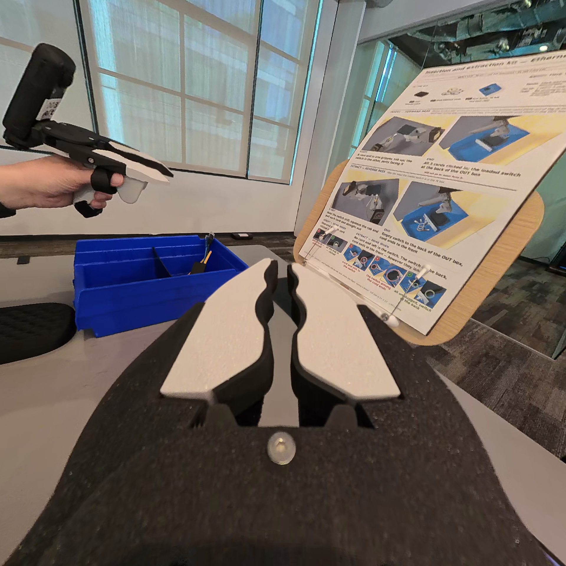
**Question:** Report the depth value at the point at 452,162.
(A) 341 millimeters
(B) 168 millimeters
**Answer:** A

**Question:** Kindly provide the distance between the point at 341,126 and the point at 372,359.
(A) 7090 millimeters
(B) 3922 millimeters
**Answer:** B

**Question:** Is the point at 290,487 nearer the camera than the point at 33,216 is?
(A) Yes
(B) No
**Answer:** A

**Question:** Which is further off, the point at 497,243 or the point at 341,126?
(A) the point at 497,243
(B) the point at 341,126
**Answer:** B

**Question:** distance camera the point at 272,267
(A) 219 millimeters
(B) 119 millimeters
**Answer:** B

